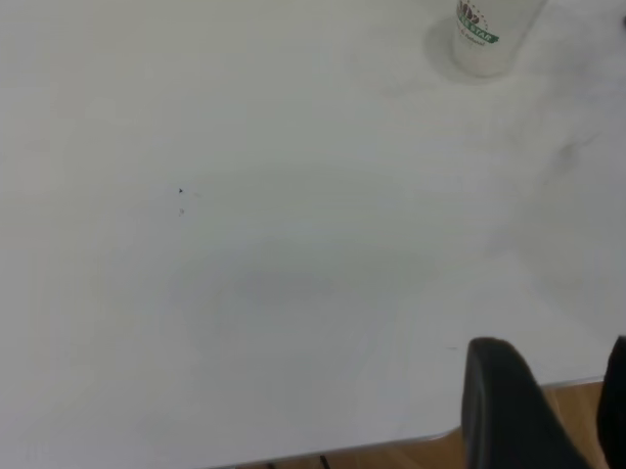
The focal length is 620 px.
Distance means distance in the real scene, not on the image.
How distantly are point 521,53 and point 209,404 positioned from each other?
430 millimetres

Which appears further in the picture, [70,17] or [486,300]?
[70,17]

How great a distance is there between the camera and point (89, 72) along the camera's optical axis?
612 mm

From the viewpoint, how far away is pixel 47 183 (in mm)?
557

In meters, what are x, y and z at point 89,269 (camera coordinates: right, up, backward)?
(-0.183, -0.029, -0.519)

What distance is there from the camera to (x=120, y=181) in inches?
21.89

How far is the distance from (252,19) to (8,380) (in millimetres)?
400

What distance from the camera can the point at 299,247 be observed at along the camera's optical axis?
521 millimetres

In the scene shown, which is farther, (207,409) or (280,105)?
(280,105)

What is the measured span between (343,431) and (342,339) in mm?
69

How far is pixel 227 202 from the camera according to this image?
543mm

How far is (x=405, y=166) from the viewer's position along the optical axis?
21.78 inches

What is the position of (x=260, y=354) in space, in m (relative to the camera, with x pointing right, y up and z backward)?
(-0.040, -0.092, -0.482)

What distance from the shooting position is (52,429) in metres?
0.462

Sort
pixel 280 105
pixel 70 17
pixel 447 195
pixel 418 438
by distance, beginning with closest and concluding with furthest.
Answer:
pixel 418 438 → pixel 447 195 → pixel 280 105 → pixel 70 17

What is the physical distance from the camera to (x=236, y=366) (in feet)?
1.569

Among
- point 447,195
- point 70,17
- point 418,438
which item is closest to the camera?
point 418,438

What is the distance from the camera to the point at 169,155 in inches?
22.29

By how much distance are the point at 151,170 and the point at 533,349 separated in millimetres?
352

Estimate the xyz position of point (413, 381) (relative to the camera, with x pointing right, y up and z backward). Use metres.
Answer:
(0.075, -0.110, -0.468)

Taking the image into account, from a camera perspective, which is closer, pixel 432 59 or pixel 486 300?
pixel 486 300

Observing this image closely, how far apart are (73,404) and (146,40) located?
0.356 metres

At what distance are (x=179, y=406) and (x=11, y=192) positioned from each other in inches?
9.76
